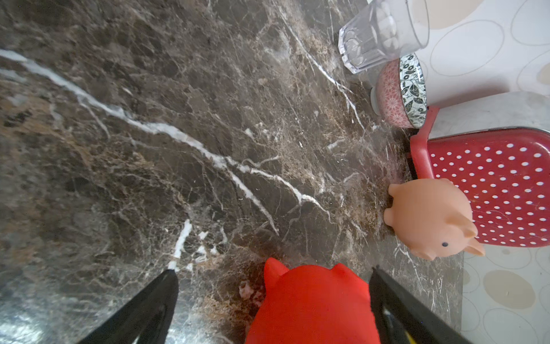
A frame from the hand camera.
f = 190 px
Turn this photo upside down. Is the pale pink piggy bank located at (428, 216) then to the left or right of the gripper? left
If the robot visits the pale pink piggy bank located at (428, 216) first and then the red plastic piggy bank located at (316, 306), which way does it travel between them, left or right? left
